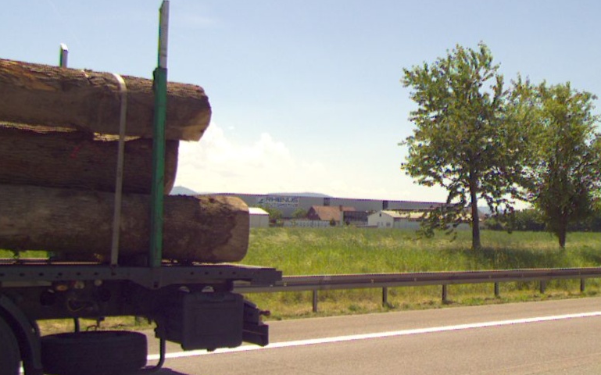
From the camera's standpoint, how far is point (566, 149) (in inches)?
1300

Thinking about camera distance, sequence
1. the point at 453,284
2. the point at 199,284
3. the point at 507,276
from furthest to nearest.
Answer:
the point at 453,284, the point at 507,276, the point at 199,284

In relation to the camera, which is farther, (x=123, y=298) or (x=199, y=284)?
(x=199, y=284)

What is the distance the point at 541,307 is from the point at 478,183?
12485 mm

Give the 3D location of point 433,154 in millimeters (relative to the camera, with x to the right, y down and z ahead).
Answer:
(4758, -1120, 27484)

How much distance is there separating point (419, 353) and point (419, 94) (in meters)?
19.7

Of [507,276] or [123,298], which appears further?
[507,276]

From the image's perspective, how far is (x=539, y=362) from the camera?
29.7 ft

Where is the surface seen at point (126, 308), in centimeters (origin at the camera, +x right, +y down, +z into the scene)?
(-161, 109, 726)

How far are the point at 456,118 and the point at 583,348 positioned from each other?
59.7 ft

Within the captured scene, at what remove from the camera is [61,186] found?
6623 millimetres

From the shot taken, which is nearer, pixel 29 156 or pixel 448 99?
pixel 29 156

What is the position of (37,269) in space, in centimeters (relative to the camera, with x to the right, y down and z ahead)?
(-209, 64, 631)

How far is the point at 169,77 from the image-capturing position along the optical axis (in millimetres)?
7301

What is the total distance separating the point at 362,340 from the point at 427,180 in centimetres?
1749

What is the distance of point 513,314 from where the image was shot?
1487cm

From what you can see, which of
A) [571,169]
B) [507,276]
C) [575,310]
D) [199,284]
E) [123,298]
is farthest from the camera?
[571,169]

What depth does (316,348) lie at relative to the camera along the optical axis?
33.9ft

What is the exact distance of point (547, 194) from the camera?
31.0 meters

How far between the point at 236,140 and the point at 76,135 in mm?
1593

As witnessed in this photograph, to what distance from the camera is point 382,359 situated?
30.3 ft

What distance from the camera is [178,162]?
760cm

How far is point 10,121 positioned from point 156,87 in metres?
1.25
